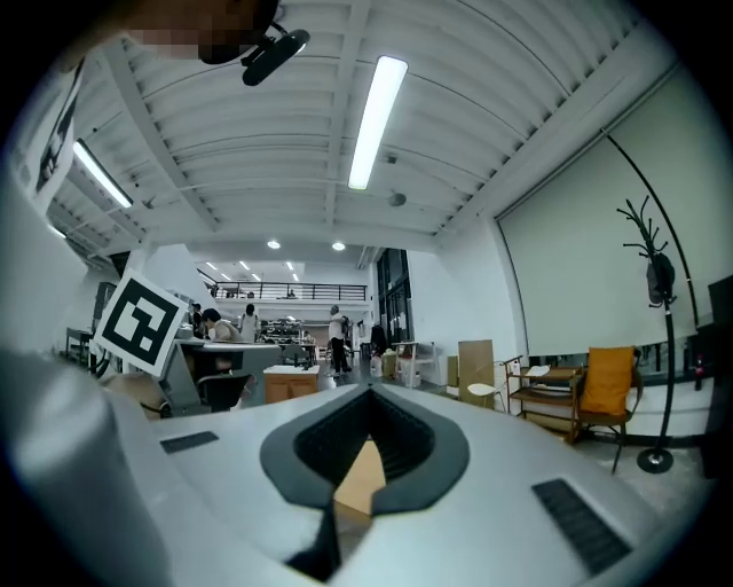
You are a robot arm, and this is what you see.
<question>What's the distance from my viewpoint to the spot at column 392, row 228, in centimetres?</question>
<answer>283.1 centimetres</answer>
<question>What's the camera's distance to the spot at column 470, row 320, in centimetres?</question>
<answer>228.5 centimetres</answer>
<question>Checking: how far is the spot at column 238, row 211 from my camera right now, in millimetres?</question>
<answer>2030 millimetres</answer>
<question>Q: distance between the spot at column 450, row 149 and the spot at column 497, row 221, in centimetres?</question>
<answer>120.2 centimetres</answer>
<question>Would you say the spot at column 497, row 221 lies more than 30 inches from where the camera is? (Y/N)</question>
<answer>Y</answer>
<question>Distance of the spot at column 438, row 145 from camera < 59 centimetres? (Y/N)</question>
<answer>N</answer>
